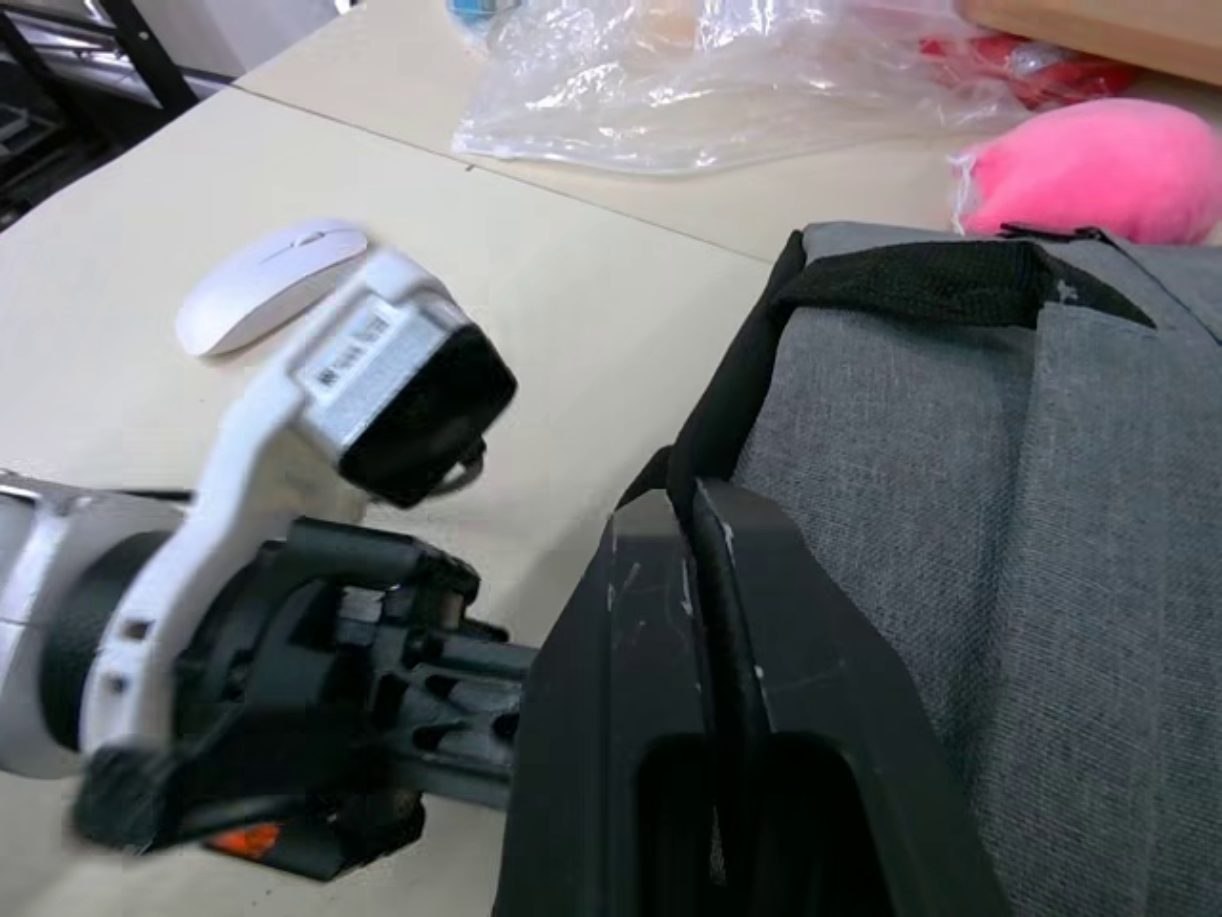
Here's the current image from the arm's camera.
1. I need the length of the mouse at 294,266. Roughly is fine. Spell it out.
Ten centimetres
